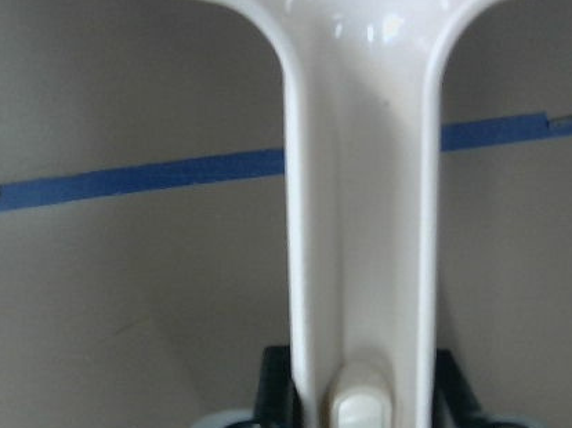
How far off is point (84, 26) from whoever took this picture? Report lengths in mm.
It's roughly 203 mm from the lens.

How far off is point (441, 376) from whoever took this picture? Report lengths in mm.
It's roughly 135 mm from the lens.

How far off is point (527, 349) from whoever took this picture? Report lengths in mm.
It's roughly 248 mm from the lens.

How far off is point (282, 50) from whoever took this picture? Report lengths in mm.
It's roughly 143 mm from the lens.

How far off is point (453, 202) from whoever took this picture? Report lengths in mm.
It's roughly 226 mm from the lens.

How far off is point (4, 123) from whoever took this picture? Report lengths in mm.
It's roughly 212 mm from the lens.

